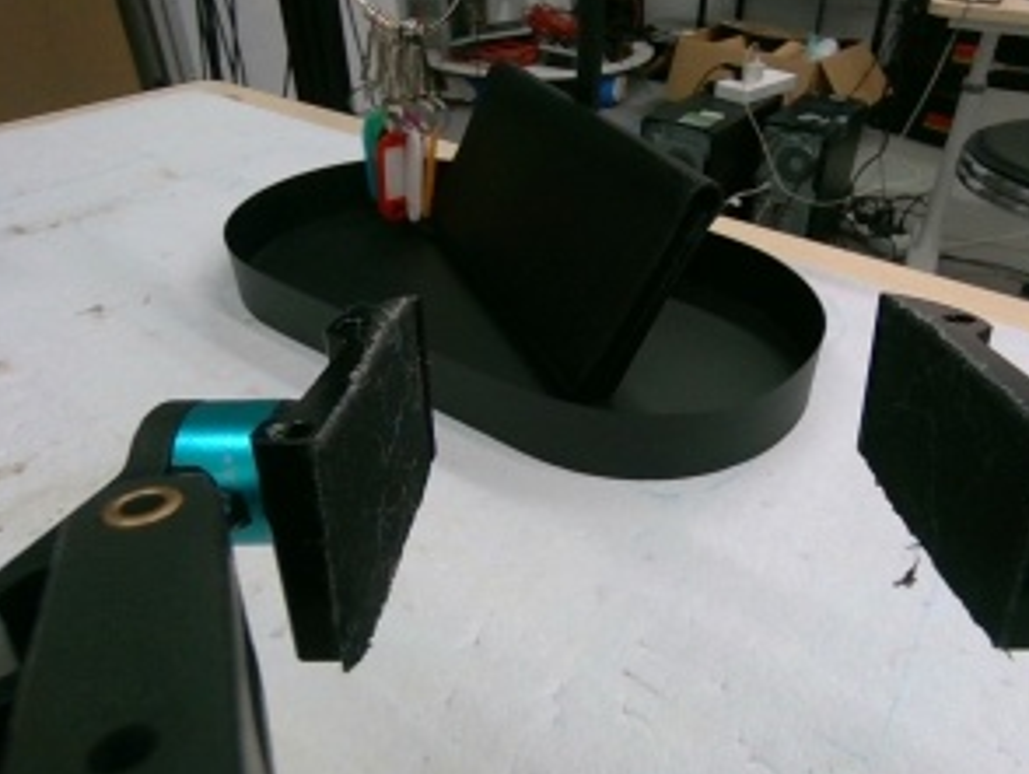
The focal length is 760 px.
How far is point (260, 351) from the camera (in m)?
0.327
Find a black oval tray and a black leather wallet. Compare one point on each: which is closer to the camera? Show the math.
Black oval tray: at (645, 436), depth ≈ 25.6 cm
Black leather wallet: at (575, 215), depth ≈ 31.3 cm
Comparison: 25.6 < 31.3
Closer to the camera: black oval tray
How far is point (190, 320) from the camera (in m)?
0.347
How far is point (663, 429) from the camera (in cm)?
25.4
